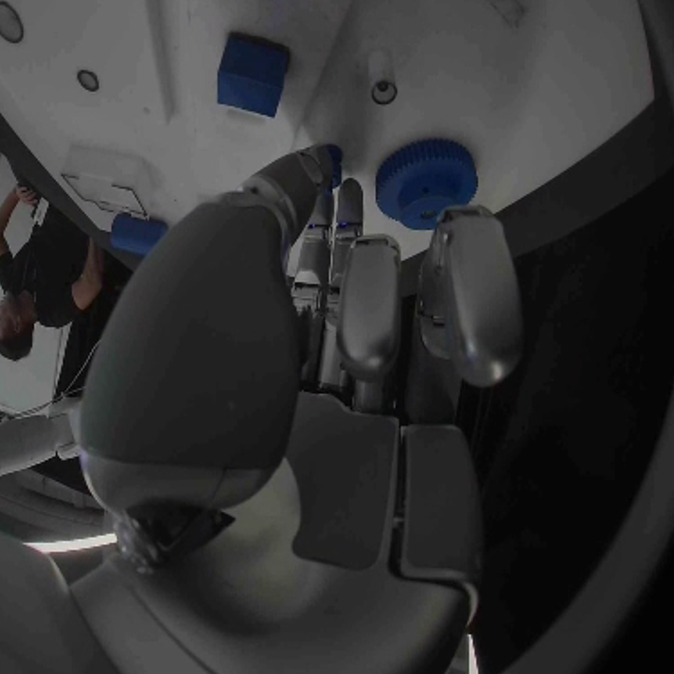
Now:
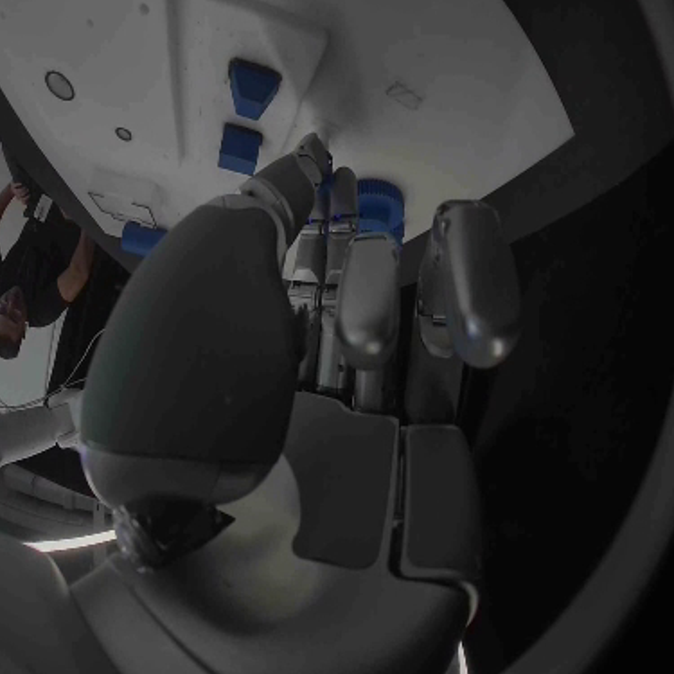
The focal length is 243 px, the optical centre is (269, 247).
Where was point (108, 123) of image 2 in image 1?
[69, 67]
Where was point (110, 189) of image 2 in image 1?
[87, 169]
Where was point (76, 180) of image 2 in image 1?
[56, 165]
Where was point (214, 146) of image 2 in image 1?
[212, 75]
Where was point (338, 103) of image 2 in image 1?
[411, 0]
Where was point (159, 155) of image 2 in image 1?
[137, 108]
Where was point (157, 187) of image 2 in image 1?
[145, 164]
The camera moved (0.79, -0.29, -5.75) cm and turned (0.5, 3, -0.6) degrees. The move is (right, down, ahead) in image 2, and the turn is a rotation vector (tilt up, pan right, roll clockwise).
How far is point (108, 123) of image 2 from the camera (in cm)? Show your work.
In image 1: (69, 67)
Lens distortion: too large to triangulate
Estimated depth ≈ 13.2 cm
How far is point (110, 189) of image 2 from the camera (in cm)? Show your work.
In image 1: (87, 169)
Lens distortion: too large to triangulate
Estimated depth ≈ 19.6 cm
